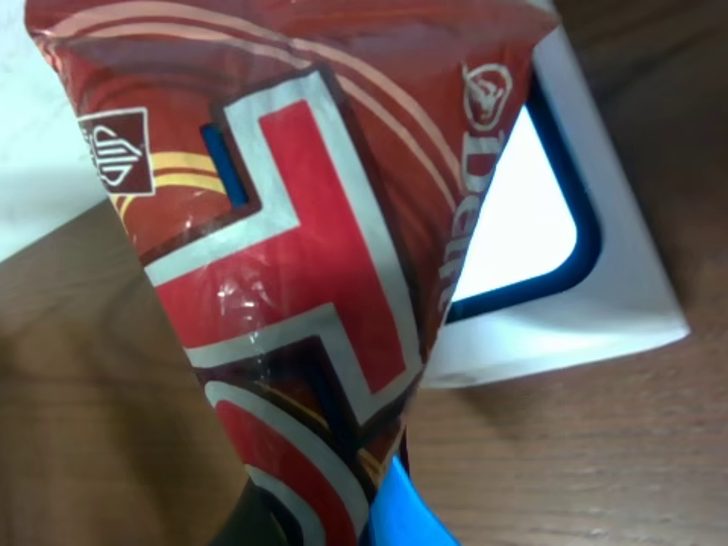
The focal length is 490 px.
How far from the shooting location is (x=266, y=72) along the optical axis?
0.205ft

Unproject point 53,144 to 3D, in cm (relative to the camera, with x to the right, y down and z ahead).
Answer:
(-17.0, -7.0, 25.3)

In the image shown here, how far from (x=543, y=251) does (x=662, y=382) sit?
8.5 cm

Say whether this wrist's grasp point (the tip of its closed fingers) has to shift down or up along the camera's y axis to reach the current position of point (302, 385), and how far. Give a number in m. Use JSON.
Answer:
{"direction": "up", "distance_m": 0.020}

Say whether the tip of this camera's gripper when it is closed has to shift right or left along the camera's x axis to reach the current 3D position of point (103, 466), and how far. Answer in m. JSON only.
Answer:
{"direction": "left", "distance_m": 0.184}

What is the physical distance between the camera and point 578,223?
0.125 m

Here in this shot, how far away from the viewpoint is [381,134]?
0.064 metres

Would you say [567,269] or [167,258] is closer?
[167,258]

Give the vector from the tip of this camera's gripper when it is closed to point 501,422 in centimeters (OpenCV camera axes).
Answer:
(6.4, 2.5, 10.9)

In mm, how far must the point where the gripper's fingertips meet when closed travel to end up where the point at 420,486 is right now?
142

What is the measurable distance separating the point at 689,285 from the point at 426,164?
0.148 metres

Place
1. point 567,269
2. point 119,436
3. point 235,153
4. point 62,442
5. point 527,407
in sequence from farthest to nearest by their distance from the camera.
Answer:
point 62,442 → point 119,436 → point 527,407 → point 567,269 → point 235,153

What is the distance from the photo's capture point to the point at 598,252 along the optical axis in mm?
125

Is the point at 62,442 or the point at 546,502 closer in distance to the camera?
the point at 546,502

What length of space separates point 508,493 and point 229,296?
0.179m

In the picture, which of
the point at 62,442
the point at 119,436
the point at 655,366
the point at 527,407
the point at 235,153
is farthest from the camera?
the point at 62,442

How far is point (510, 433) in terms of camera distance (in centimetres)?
20.1

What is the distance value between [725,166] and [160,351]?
0.306 meters

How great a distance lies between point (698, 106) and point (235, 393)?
18.6 cm

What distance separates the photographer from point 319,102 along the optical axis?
0.063m

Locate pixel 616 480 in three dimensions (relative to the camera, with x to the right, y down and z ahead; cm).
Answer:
(8.8, 7.3, 18.2)

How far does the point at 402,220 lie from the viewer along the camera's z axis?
0.065 metres

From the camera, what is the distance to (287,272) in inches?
2.41

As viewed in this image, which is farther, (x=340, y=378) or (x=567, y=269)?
(x=567, y=269)

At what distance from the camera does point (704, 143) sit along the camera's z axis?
174 mm

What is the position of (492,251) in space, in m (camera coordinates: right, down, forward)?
(0.034, -0.006, 0.135)
